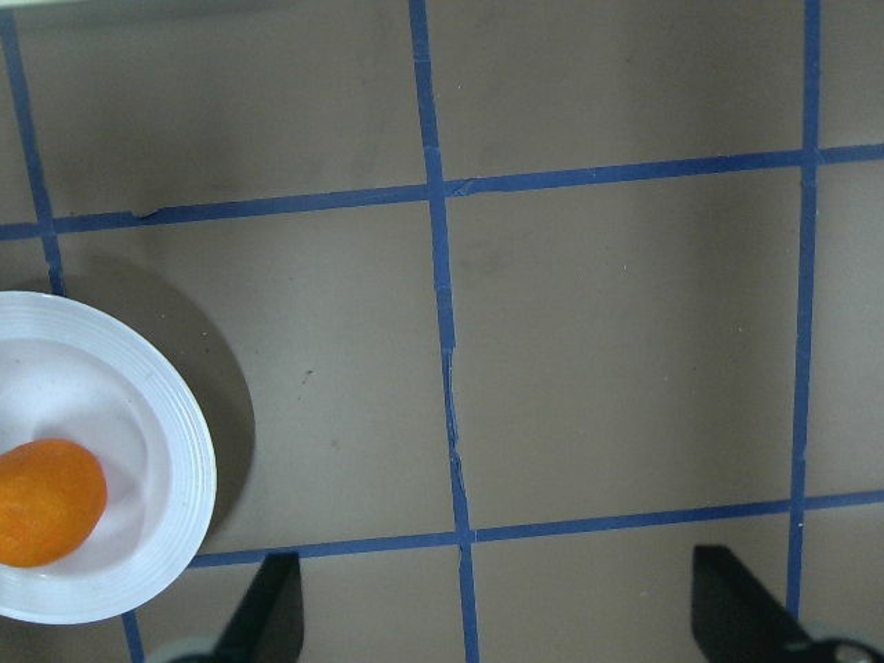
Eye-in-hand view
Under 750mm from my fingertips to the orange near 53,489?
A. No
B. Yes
B.
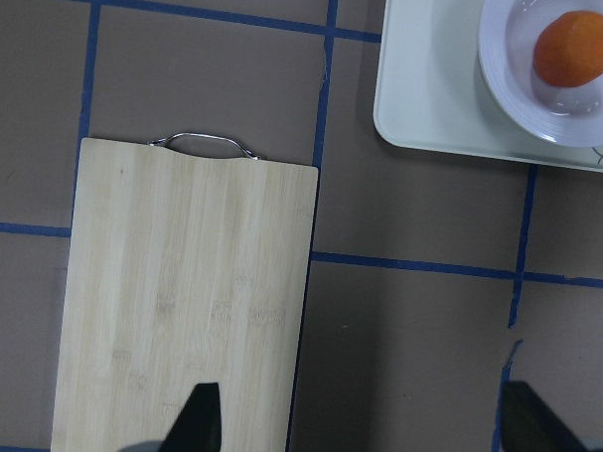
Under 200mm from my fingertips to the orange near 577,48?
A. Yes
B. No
B.
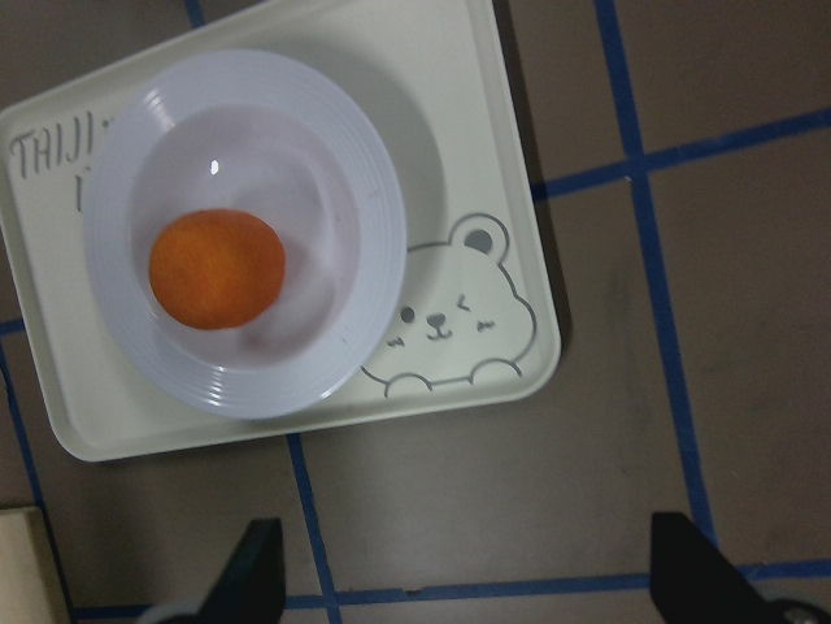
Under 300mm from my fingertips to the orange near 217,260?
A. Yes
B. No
A.
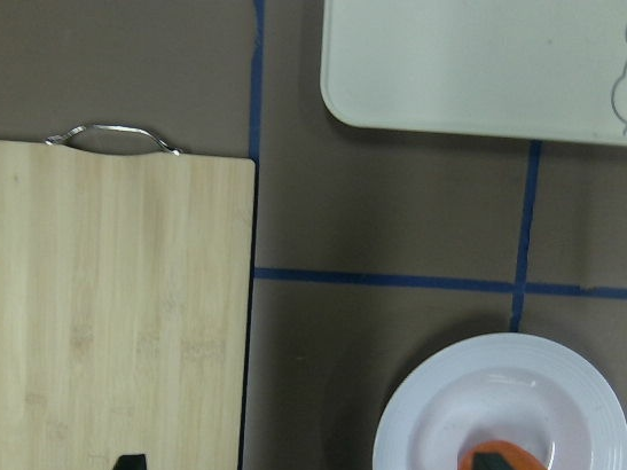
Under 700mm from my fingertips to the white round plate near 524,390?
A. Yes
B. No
A.
